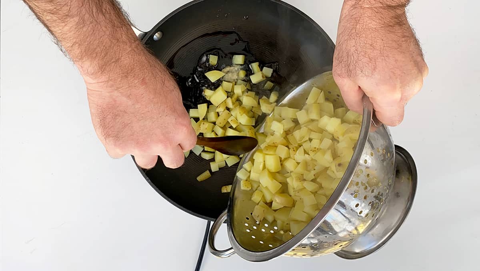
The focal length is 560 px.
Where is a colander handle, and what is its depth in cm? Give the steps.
Position in the image: (213, 238)
Edge pixels: (220, 215), (220, 257)
Size in pixels = 257 - 215 = 42 px
Actual size ~ 6.2 cm
Distance = focal length * actual size / size in pixels = 560 * 6.2 / 42 = 82.7 cm
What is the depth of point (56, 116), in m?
1.011
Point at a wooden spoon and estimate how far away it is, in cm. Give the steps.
Position in the image: (229, 144)
Edge pixels: (197, 142), (256, 145)
Size in pixels = sqrt((256 - 197)**2 + (145 - 142)**2) = 59 px
Actual size ~ 9.3 cm
Distance = focal length * actual size / size in pixels = 560 * 9.3 / 59 = 88.3 cm
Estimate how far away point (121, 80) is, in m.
0.766
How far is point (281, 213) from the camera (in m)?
0.772
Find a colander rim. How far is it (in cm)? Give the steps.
Position in the image: (327, 205)
Edge pixels: (248, 259), (372, 105)
Size in pixels = sqrt((372 - 248)**2 + (259 - 105)**2) = 198 px
Actual size ~ 22.8 cm
Distance = focal length * actual size / size in pixels = 560 * 22.8 / 198 = 64.5 cm
